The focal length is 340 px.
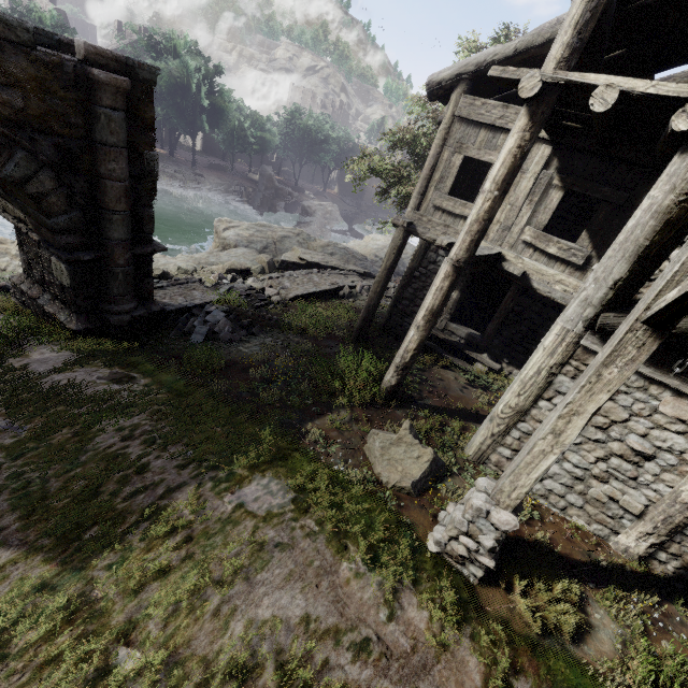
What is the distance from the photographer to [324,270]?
61.5 ft

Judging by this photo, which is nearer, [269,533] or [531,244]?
[269,533]

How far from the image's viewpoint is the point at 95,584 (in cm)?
350

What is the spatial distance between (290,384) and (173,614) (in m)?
4.98

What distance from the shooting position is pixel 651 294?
3010 mm

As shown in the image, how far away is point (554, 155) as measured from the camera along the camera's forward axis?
23.5 feet

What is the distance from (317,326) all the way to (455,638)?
837 centimetres

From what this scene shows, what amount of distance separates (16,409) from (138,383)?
1.73 m

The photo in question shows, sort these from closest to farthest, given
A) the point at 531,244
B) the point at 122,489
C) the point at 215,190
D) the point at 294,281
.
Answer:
the point at 122,489 → the point at 531,244 → the point at 294,281 → the point at 215,190

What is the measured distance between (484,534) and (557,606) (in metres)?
1.35

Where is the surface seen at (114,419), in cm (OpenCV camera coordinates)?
(-378, 125, 567)

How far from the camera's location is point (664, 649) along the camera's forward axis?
14.4 ft

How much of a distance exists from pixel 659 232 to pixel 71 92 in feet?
30.3

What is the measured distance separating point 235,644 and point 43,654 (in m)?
1.63

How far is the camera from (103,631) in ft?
10.6

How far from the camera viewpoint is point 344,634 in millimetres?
3617

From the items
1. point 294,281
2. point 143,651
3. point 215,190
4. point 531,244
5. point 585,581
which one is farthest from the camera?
point 215,190

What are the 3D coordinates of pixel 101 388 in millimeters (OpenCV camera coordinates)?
(-4446, 818, 6309)

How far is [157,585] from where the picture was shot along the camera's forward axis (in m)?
3.68

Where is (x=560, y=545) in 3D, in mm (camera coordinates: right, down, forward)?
(3456, 3216, 5488)

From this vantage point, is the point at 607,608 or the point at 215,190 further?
the point at 215,190

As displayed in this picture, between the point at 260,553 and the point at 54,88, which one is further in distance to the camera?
the point at 54,88

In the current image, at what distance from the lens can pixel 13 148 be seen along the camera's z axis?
589 centimetres
